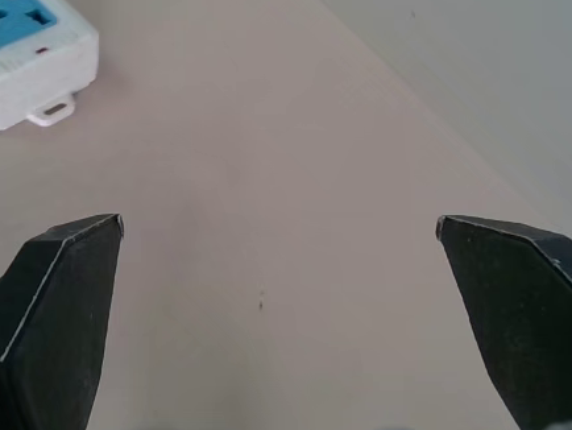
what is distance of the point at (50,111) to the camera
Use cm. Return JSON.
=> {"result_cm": 23.0}
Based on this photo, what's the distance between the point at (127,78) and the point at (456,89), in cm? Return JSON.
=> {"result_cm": 23.0}
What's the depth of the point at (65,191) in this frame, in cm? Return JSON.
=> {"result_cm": 21.9}
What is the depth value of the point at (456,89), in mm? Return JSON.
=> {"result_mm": 370}
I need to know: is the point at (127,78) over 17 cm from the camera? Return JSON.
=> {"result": true}
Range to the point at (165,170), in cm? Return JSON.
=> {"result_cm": 24.4}
